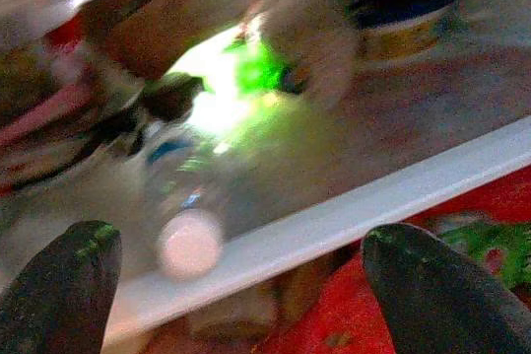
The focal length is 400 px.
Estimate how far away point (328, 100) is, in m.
0.373
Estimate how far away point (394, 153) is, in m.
0.266
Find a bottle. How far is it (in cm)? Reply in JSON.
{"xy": [183, 183], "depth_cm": 22.8}
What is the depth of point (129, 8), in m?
0.334
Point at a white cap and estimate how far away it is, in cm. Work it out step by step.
Location: (190, 240)
Edge pixels: (190, 209), (190, 278)
Apparent size = 278 - 209 = 69 px
Physical size ~ 3.5 cm
Depth = focal length * physical size / apparent size = 400 * 3.5 / 69 = 20.3 cm
